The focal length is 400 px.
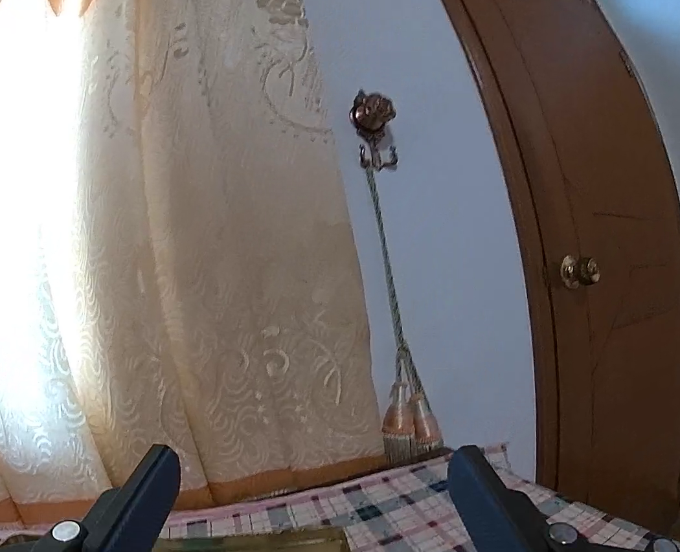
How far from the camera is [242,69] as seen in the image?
0.40m

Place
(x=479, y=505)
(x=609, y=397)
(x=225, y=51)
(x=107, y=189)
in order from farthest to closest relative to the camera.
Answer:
(x=609, y=397), (x=225, y=51), (x=107, y=189), (x=479, y=505)

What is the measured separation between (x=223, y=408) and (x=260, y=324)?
9.5cm

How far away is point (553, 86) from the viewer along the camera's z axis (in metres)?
0.75

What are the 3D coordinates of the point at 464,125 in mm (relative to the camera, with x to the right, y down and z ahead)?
(211, -261, 621)

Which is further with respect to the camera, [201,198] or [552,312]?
[552,312]

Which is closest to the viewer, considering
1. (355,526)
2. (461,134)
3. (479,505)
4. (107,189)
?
(479,505)

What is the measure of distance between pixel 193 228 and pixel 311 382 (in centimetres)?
20.1

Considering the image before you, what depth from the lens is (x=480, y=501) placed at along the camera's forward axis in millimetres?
81

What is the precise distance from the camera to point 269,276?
40.0cm

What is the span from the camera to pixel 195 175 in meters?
0.38

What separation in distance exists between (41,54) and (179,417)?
1.645 feet

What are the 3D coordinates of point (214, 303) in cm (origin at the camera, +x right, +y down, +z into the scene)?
(-12.3, 2.5, 37.8)

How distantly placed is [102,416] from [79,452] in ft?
0.16

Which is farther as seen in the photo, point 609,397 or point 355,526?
point 609,397

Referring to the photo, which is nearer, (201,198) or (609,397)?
(201,198)

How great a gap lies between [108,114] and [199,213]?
16.1cm

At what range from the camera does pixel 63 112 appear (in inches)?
14.17

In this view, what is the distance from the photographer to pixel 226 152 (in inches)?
15.31

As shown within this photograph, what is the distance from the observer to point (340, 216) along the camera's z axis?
0.43m

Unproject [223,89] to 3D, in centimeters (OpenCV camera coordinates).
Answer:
(-12.1, -20.9, 39.0)

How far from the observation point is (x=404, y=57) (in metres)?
0.60

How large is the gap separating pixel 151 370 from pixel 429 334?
14.04 inches
